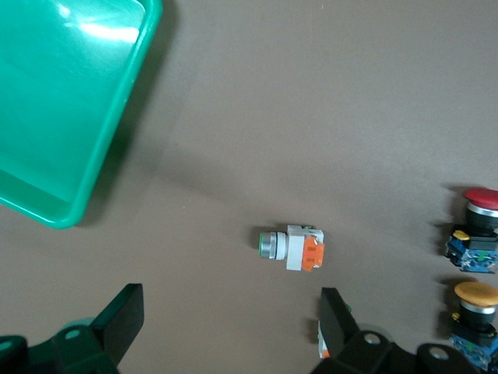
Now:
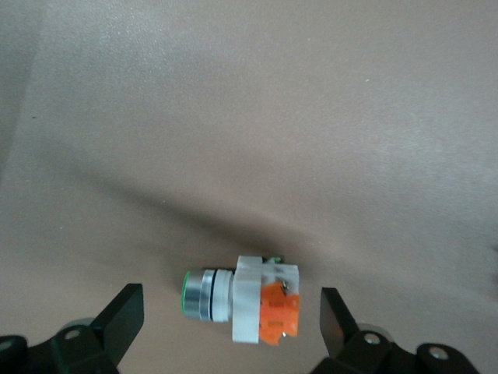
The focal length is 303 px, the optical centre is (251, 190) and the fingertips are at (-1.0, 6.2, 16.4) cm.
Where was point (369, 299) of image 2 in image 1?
[360, 251]
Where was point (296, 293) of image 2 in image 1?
[322, 243]
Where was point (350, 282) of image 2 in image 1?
[349, 241]
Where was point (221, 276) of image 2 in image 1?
[280, 235]
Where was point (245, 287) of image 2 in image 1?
[295, 239]
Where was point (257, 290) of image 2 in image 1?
[302, 241]
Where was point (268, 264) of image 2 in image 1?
[305, 229]
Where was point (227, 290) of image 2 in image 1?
[285, 242]
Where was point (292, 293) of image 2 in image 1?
[320, 243]
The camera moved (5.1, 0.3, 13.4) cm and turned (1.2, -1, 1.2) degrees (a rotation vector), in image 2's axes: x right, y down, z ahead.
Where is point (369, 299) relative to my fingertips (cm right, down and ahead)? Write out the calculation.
Same point in image 1: (360, 251)
Lens distortion: small
With the camera's turn undone = (360, 251) rotated by (-1.2, 1, -1.2) degrees = (368, 256)
Shift in y = 256 - 299 = -43 px
Pixels from centre = 256 - 190 = 66 px
Depth = (focal length * move down - pixels from centre * move ahead) / shift = (303 * 0.3 - 66 * 13.4) / (-43) = (90.9 - 884.4) / (-43) = -793.5 / (-43) = 18.5 cm
Right of the camera ~ 7.3 cm
Down from the camera ~ 6.7 cm
From the fingertips = (right, down, depth) - fingertips = (7.3, 6.7, 18.5) - (-1.0, 6.2, 16.4) = (8.3, 0.5, 2.1) cm
Between the fingers? no
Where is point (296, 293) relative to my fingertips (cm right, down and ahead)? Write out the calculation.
Same point in image 1: (322, 243)
Lens distortion: small
With the camera's turn undone = (322, 243) rotated by (-1.2, 1, -1.2) degrees = (329, 248)
Shift in y = 248 - 293 = -45 px
Pixels from centre = 248 - 190 = 58 px
Depth = (focal length * move down - pixels from centre * move ahead) / shift = (303 * 0.3 - 58 * 13.4) / (-45) = (90.9 - 777.2) / (-45) = -686.3 / (-45) = 15.3 cm
Right of the camera = (x - centre x) * depth / focal length = (296 - 251) * 15.3 / 303 = 2.3 cm
Down from the camera = (y - centre y) * depth / focal length = (293 - 190) * 15.3 / 303 = 5.2 cm
From the fingertips = (right, down, depth) - fingertips = (2.3, 5.2, 15.3) - (-1.0, 6.2, 16.4) = (3.3, -1.0, -1.1) cm
Between the fingers? maybe
